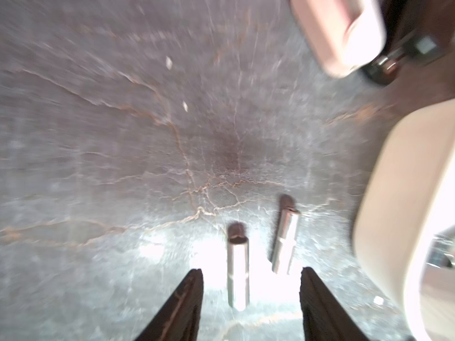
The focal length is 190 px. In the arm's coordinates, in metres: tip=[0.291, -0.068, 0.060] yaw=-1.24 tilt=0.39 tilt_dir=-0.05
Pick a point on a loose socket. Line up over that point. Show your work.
Loose socket: pixel (238, 266)
Spot straight below the gripper: (239, 228)
Error right in the image ≈ -0.003 m
Error up in the image ≈ -0.020 m
Image right, in the arm's axes = (cos(yaw), sin(yaw)) = (cos(-1.24), sin(-1.24)) = (0.325, -0.946)
Image up, in the arm's axes = (-sin(yaw), cos(yaw)) = (0.946, 0.325)
Move = error right × image right + error up × image up = -0.003 × (0.325, -0.946) + (-0.020) × (0.946, 0.325) = (-0.020, -0.004) m
Target = tip + move = (0.291, -0.068) + (-0.020, -0.004) = (0.271, -0.072) m
Length of the move = √((-0.020)² + (-0.004)²) = 0.02040 m
Lined up to begin with (within 0.02 m)? 0.02040 ≥ 0.02, so no
